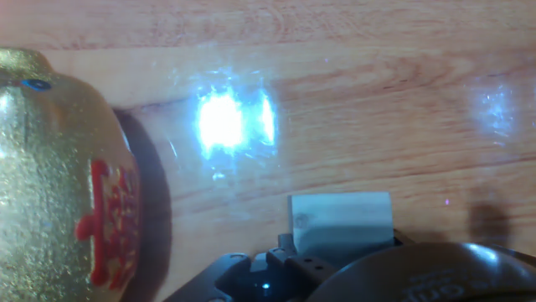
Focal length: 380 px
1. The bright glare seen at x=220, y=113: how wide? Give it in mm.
about 30 mm
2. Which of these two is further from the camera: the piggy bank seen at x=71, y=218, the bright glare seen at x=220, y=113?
the bright glare
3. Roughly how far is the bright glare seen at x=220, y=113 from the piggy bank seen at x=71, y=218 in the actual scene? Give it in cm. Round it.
about 13 cm
